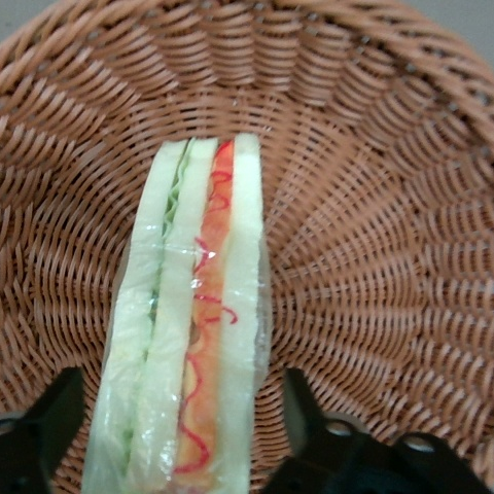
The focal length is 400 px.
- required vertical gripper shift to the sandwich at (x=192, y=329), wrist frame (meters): up: 0.032
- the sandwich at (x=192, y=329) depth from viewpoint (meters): 0.130
